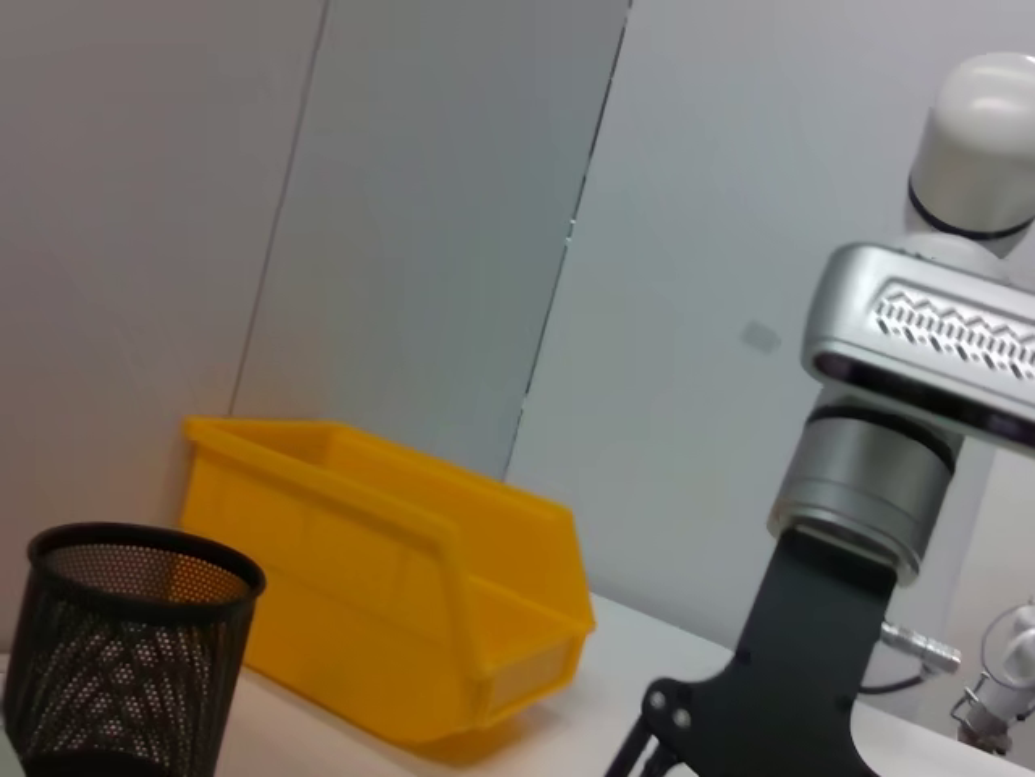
1. Hey, how wide's the yellow trash can?
A: 48 cm
B: 24 cm
B
2. If you measured straight from the black pen holder at [122, 649] to the yellow trash can at [390, 591] with a ruler, what would you get?
A: 18 cm
B: 37 cm
C: 4 cm
D: 8 cm
A
